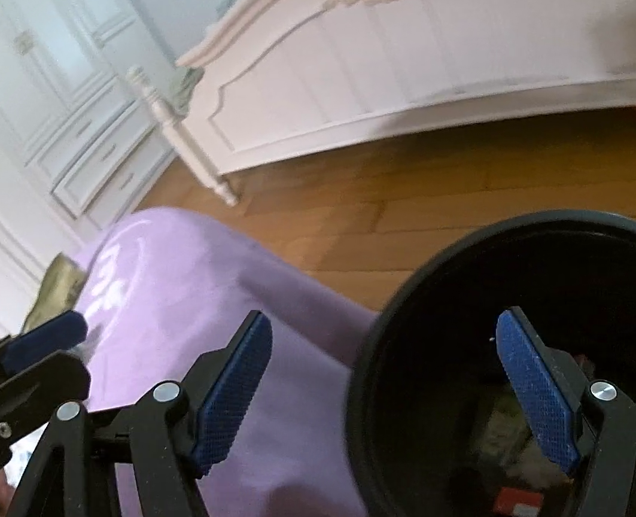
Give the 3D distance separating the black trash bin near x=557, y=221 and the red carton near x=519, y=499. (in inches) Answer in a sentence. The distance of the black trash bin near x=557, y=221 from the red carton near x=519, y=499 is about 11.9 inches.
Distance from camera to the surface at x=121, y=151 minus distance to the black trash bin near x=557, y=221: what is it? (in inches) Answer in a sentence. The surface at x=121, y=151 sits deeper in the scene than the black trash bin near x=557, y=221, by 73.6 inches.
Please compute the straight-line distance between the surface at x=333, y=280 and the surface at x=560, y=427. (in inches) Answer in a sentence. The surface at x=560, y=427 lies at a distance from the surface at x=333, y=280 of about 36.2 inches.
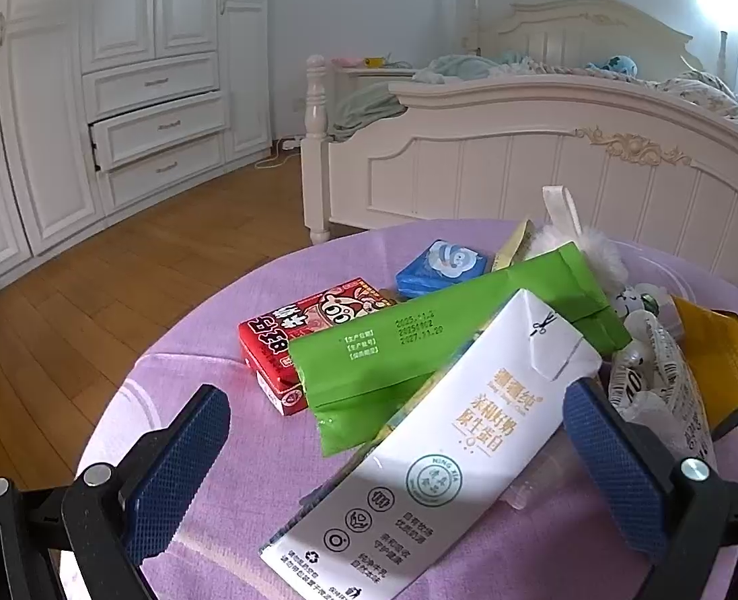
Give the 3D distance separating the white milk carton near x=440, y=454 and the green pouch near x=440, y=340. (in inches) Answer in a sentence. The distance of the white milk carton near x=440, y=454 from the green pouch near x=440, y=340 is about 3.0 inches.
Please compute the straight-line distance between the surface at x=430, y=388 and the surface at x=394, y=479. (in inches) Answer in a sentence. The surface at x=394, y=479 lies at a distance from the surface at x=430, y=388 of about 1.2 inches.
